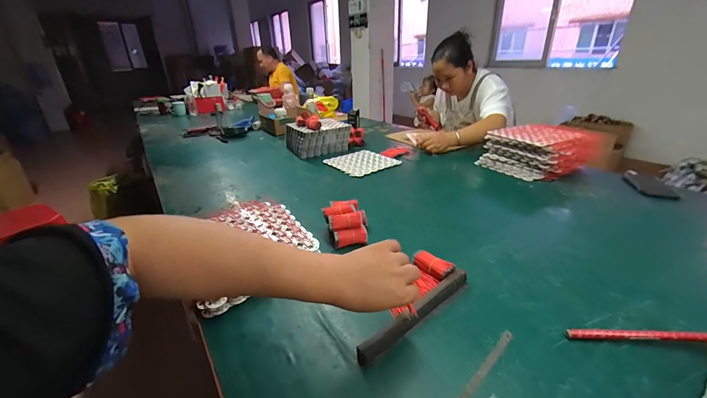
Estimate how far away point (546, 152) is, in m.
0.964
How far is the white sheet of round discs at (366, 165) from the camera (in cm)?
113.0
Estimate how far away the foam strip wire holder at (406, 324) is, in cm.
45.4
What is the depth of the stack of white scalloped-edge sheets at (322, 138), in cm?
130.3
